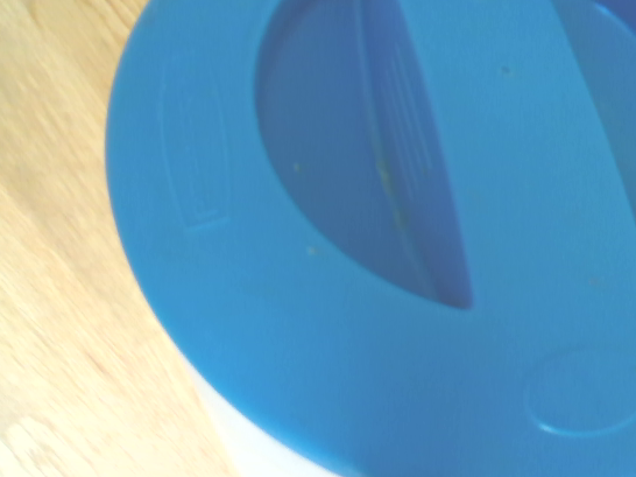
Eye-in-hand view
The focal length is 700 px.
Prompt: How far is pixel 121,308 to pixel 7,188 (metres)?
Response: Roughly 0.079 metres in a straight line.

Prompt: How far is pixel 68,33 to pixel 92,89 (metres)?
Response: Roughly 0.025 metres in a straight line.

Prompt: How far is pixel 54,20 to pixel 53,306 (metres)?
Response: Roughly 0.132 metres in a straight line.

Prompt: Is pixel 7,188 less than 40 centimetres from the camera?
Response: Yes.

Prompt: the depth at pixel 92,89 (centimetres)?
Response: 31.0 centimetres.

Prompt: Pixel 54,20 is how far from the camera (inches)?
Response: Estimated at 11.6 inches.

